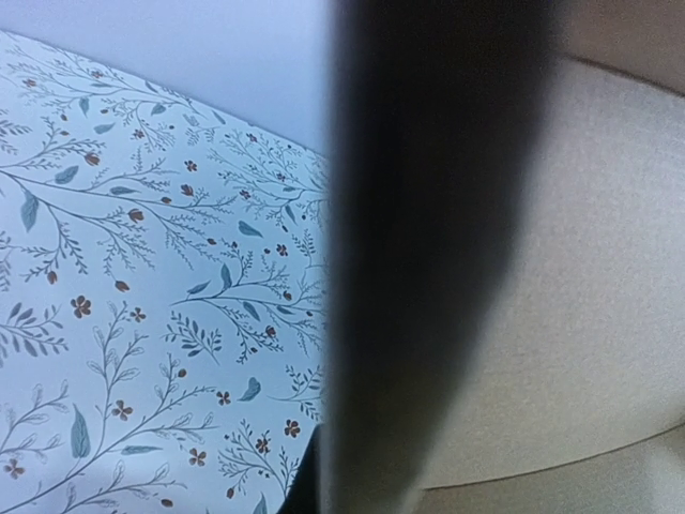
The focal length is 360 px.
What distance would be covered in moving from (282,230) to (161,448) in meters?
0.284

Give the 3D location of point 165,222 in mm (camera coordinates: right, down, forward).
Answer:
(-162, -28, 314)

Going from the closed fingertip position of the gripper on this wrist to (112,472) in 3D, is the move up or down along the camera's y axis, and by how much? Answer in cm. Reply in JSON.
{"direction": "down", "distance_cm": 8.6}

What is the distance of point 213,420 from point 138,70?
424mm

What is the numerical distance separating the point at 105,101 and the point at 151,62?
9.7 centimetres

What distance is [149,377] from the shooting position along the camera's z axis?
22.8cm

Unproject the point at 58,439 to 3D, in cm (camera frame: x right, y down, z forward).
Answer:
(-17.2, 11.5, 15.7)

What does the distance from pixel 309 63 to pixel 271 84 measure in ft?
0.205

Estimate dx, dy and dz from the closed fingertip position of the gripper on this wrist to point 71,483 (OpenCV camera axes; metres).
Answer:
(-0.161, 0.086, 0.054)

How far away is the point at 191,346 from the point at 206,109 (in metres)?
0.339

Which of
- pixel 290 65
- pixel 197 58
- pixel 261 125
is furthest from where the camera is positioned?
pixel 261 125

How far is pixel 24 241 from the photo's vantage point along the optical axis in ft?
0.660

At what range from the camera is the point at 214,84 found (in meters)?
0.449

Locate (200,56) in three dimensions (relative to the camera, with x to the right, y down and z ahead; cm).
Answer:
(-18.0, -25.4, 40.6)

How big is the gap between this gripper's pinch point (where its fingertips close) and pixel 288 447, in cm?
21.9

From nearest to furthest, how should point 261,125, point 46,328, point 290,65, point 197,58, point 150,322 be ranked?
point 46,328, point 150,322, point 197,58, point 290,65, point 261,125

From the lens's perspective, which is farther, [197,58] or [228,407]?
[197,58]

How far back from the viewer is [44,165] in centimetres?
24.0

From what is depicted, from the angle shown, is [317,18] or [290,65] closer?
[317,18]

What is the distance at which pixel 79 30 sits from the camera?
0.305 m

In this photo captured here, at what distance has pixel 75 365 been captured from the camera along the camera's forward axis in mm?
191

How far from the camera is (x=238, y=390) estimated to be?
276mm

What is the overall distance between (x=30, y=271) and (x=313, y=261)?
313 millimetres

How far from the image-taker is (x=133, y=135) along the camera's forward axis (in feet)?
1.103

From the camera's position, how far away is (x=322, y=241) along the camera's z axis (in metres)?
0.479
